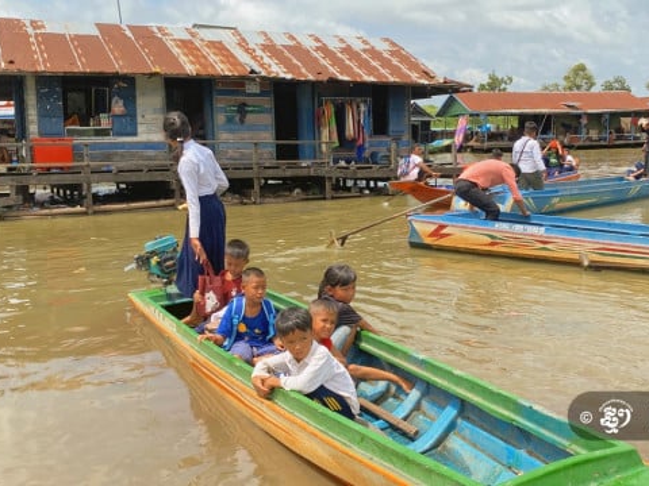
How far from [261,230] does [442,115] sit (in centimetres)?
3052

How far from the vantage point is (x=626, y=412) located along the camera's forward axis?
14.9 feet

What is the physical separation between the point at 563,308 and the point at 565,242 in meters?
1.98

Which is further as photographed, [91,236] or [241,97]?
[241,97]

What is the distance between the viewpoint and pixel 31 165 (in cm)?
1457

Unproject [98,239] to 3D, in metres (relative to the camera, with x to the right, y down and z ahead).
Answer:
(-3.80, -0.06, 12.22)

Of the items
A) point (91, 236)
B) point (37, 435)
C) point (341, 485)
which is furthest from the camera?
point (91, 236)

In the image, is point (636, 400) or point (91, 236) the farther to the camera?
point (91, 236)

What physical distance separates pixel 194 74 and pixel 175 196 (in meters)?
2.82

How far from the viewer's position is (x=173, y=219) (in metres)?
14.9

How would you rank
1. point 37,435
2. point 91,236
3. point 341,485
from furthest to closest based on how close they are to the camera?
point 91,236
point 37,435
point 341,485

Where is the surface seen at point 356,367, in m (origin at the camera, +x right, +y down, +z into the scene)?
(0.20, 0.77, 4.45)

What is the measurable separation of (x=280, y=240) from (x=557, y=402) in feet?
24.8

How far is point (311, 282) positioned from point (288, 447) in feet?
15.3

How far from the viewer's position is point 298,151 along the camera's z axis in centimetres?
1840

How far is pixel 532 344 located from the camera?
5876 millimetres

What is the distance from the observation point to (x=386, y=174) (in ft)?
58.8

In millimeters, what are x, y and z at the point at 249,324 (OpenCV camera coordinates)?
(-506, 553, 4881)

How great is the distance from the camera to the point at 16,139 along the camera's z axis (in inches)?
694

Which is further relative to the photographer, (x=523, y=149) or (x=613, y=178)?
(x=613, y=178)

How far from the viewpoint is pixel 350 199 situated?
59.7 feet

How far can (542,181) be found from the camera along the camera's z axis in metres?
13.2

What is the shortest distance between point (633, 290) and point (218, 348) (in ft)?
16.3
